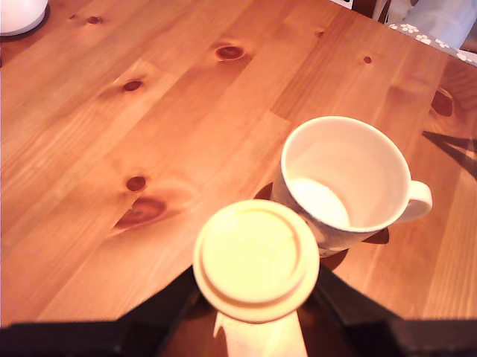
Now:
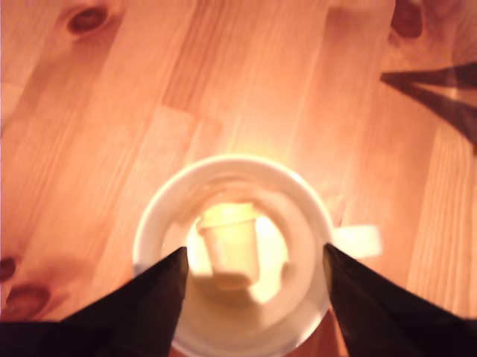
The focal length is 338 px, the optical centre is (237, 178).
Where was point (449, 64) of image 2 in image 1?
[469, 137]
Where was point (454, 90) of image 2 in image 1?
[472, 153]
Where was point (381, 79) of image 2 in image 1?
[422, 134]
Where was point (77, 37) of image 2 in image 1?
[221, 60]
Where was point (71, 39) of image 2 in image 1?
[217, 60]
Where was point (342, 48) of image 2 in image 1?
[397, 110]
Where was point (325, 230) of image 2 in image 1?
[403, 169]
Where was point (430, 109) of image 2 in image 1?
[455, 160]
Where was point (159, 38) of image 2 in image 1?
[274, 74]
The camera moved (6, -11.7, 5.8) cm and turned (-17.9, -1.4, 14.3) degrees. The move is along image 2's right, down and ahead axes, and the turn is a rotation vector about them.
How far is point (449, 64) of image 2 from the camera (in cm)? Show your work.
Same point in image 1: (469, 137)
Lens distortion: small
With the camera's turn undone = (469, 137) rotated by (17.9, 1.4, -14.3) degrees = (477, -48)
Disparity in y = -48 − 64 = -112 px
Pixels from centre = -48 − 178 = -226 px
Depth = (focal length × move down − pixels from centre × move ahead) ÷ disparity = (338 × (-11.7) − (-226) × 5.8) ÷ (-112) = (-3954.6 − (-1310.8)) ÷ (-112) = -2643.8 ÷ (-112) = 23.6 cm
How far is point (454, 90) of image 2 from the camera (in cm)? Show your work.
Same point in image 1: (472, 153)
Lens distortion: small
With the camera's turn undone = (472, 153) rotated by (17.9, 1.4, -14.3) degrees = (481, -29)
Disparity in y = -29 − 90 = -119 px
Pixels from centre = -29 − 178 = -207 px
Depth = (focal length × move down − pixels from centre × move ahead) ÷ disparity = (338 × (-11.7) − (-207) × 5.8) ÷ (-119) = (-3954.6 − (-1200.6)) ÷ (-119) = -2754 ÷ (-119) = 23.1 cm
